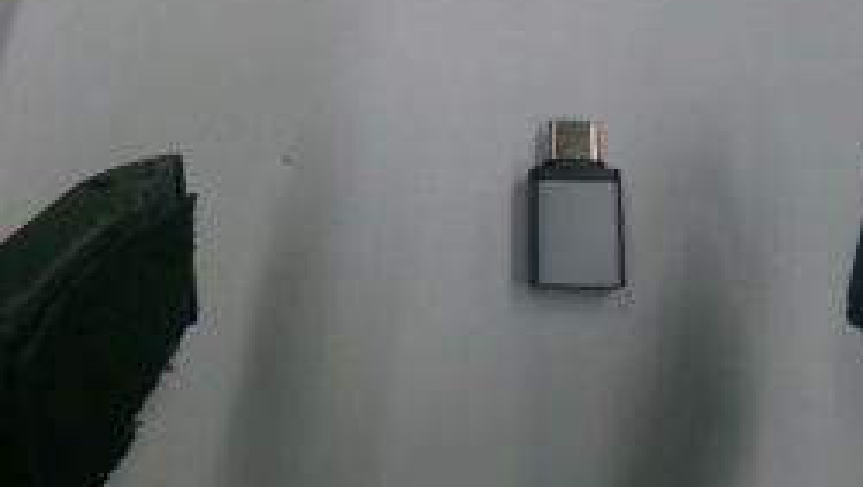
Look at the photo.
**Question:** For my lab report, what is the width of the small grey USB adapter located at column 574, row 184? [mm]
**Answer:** 14 mm

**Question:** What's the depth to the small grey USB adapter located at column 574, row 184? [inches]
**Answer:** 4.6 in

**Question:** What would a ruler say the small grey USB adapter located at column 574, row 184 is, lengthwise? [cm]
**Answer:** 2.8 cm

